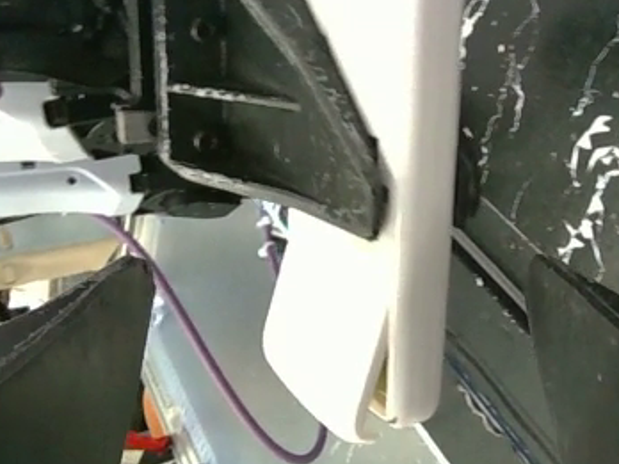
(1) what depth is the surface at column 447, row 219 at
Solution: roughly 14.5 centimeters
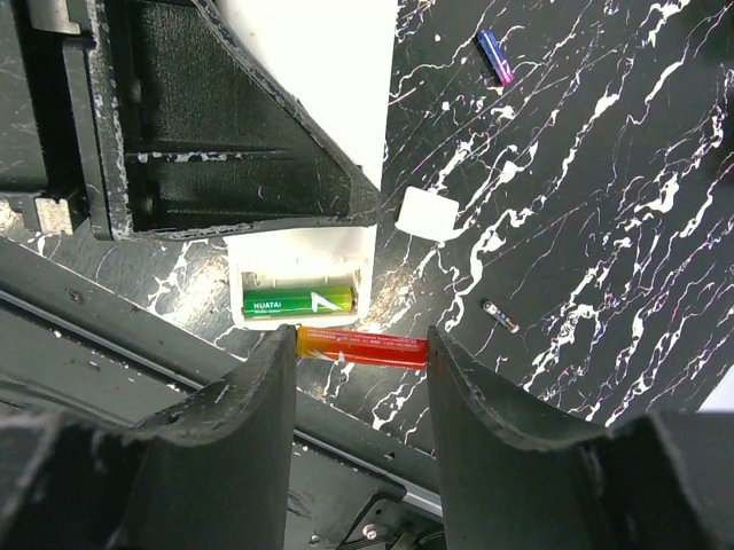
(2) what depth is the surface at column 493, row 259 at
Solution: roughly 40.3 centimeters
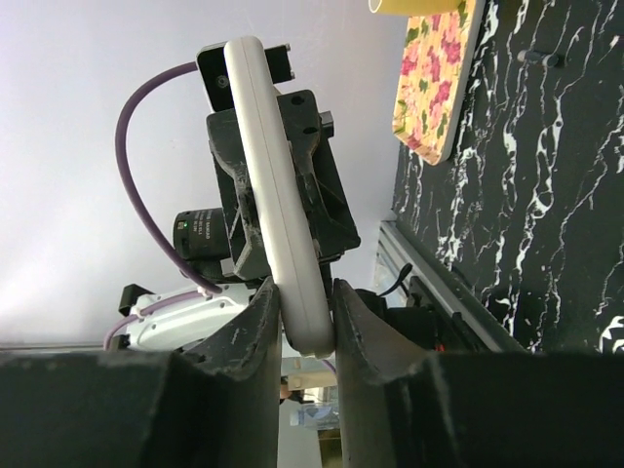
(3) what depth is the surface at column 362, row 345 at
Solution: roughly 8.2 centimeters
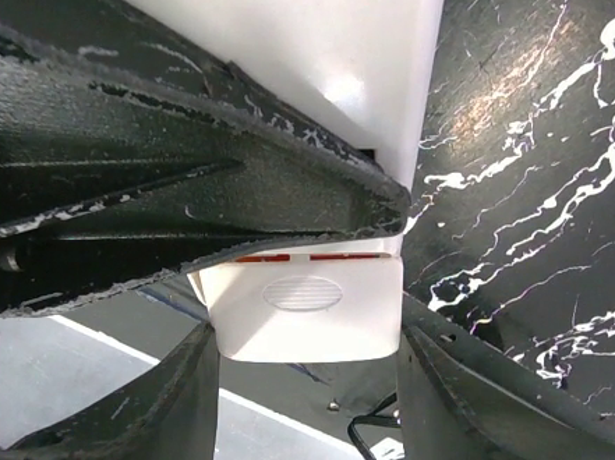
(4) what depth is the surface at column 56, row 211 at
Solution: roughly 8.6 centimeters
